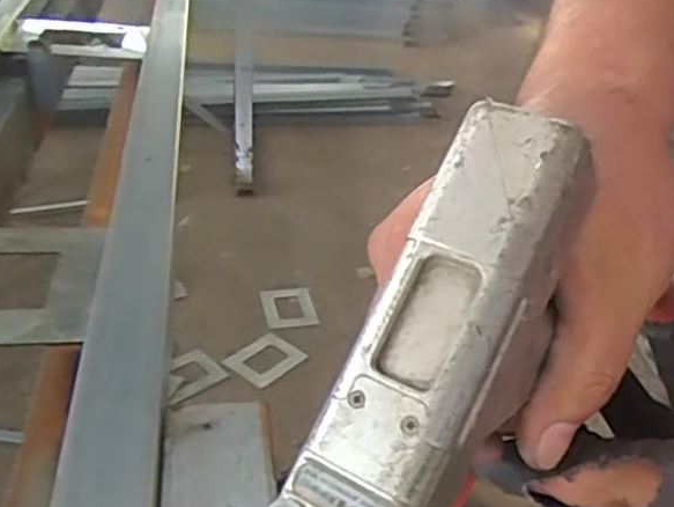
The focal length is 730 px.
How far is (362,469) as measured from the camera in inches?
6.82

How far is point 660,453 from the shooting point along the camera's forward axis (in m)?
0.22

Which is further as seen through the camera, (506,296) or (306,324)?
(306,324)

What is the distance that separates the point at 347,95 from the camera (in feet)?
8.11

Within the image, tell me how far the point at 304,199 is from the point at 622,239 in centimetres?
186.6

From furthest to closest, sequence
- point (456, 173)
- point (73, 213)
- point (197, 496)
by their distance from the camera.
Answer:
1. point (73, 213)
2. point (197, 496)
3. point (456, 173)

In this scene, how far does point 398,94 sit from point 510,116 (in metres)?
2.37

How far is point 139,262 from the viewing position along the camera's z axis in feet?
1.46

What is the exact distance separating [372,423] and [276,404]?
1256mm

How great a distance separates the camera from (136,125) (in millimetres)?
556

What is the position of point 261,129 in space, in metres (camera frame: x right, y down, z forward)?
(-0.225, -0.372, 2.202)

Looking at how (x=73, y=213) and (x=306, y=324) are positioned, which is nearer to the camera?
(x=306, y=324)

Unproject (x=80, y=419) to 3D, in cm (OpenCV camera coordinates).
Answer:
(-11.1, 7.2, 31.7)

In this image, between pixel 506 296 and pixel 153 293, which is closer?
pixel 506 296

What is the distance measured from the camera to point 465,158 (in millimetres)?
193

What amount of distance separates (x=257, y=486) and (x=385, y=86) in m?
2.35

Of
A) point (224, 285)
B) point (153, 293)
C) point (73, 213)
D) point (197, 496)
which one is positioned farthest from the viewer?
point (73, 213)

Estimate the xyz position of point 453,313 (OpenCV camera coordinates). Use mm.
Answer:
(29, 15, 182)

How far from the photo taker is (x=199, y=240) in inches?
73.63

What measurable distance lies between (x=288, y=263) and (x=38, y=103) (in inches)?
42.20

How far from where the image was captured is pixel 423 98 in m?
2.50

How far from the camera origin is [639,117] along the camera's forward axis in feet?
0.82

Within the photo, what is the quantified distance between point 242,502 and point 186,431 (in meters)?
0.05
